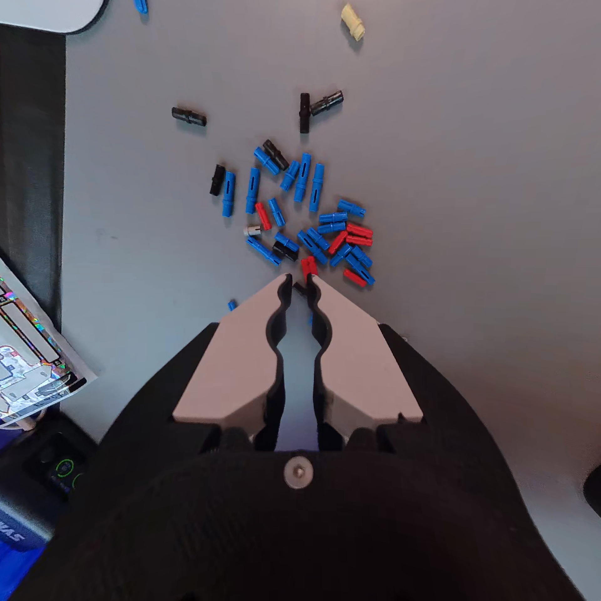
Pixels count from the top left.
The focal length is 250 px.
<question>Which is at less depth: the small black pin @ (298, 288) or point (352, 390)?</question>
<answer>point (352, 390)</answer>
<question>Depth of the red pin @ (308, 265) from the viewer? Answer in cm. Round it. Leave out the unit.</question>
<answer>15</answer>
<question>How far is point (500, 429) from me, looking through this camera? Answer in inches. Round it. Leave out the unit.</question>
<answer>8</answer>
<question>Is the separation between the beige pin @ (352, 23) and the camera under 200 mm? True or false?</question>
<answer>True.</answer>
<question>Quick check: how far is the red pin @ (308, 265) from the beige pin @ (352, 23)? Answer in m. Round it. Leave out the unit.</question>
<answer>0.11</answer>
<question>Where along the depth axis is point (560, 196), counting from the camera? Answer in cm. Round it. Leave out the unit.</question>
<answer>13</answer>
